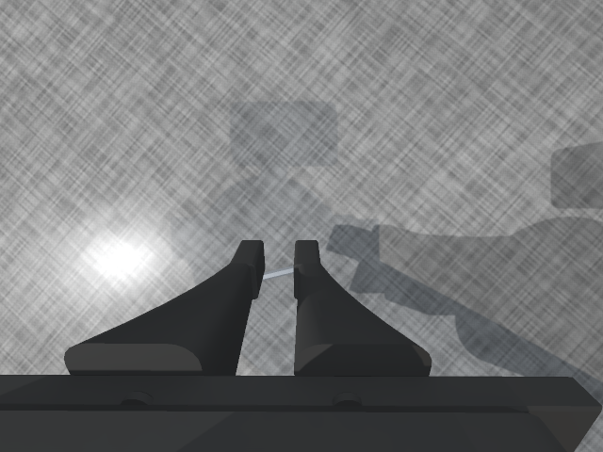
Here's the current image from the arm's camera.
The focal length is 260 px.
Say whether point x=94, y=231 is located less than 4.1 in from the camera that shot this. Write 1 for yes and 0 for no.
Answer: 0
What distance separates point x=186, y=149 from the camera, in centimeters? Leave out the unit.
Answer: 15.7
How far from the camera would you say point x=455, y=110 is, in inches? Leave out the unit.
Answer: 5.9
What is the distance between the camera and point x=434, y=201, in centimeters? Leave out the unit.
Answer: 15.0
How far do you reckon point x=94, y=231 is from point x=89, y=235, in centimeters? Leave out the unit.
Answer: 0.5
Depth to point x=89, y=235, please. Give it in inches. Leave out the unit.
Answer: 6.3
